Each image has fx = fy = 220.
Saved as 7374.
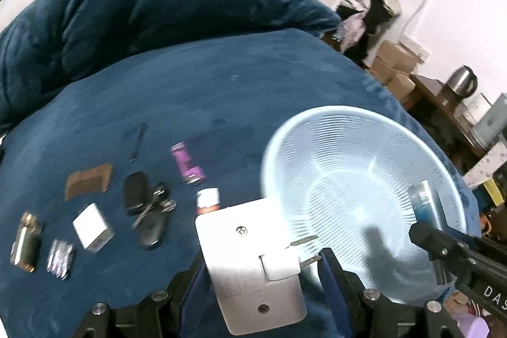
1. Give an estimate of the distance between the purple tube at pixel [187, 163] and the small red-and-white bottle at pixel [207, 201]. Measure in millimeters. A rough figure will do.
approximately 69 millimeters
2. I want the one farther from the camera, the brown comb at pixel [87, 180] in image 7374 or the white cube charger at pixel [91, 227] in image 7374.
the brown comb
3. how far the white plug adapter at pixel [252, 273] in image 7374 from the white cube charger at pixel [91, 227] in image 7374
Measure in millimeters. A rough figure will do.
approximately 239 millimeters
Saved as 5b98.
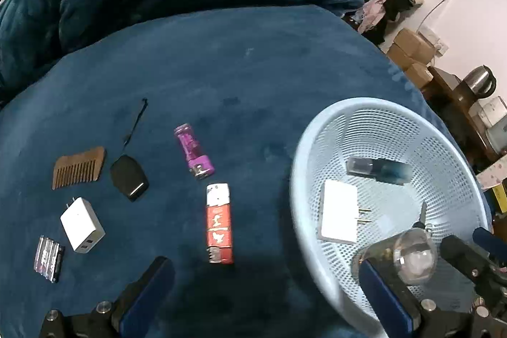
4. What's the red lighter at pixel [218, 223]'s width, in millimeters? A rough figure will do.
approximately 25 millimeters
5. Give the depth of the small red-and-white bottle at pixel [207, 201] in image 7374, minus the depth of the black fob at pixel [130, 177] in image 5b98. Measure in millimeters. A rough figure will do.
47 millimeters
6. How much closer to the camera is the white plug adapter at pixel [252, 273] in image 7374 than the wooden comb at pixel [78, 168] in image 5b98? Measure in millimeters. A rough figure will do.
116 millimeters
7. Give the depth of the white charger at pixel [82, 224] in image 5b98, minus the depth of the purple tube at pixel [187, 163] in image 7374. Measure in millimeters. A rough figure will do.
-117 millimeters
